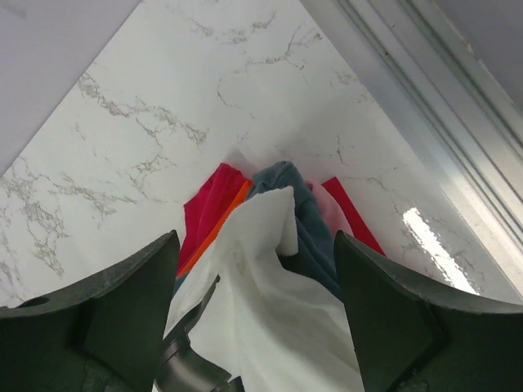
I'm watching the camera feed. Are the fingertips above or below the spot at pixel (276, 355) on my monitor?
above

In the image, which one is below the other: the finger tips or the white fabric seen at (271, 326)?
the white fabric seen at (271, 326)

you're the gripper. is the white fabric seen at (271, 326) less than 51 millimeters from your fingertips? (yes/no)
yes

